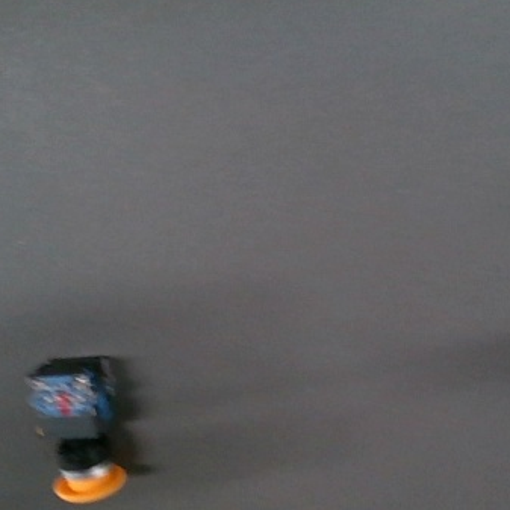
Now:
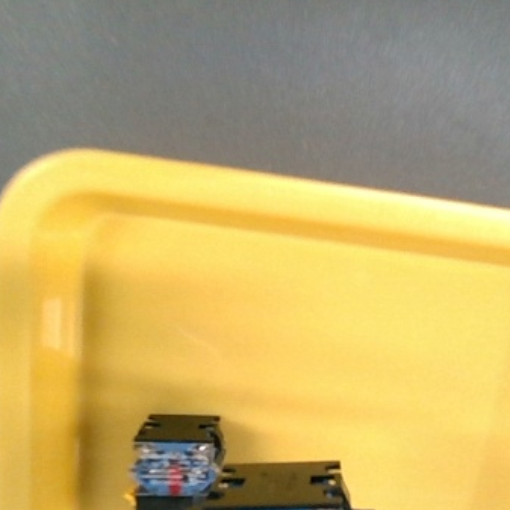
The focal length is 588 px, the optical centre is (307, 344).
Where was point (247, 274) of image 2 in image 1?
out of view
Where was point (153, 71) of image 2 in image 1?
out of view
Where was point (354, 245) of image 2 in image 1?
out of view
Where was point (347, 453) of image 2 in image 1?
out of view
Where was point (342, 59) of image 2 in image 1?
out of view
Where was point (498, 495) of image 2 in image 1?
out of view
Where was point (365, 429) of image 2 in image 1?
out of view
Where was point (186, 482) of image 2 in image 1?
out of view
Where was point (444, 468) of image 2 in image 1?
out of view
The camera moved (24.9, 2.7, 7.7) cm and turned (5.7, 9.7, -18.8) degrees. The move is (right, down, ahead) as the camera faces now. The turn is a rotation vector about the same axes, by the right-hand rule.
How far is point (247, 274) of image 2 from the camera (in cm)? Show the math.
Match in image 1: out of view, so can't triangulate
Estimated depth ≈ 24.9 cm
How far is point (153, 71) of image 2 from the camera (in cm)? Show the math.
Match in image 1: out of view, so can't triangulate
Estimated depth ≈ 23.0 cm
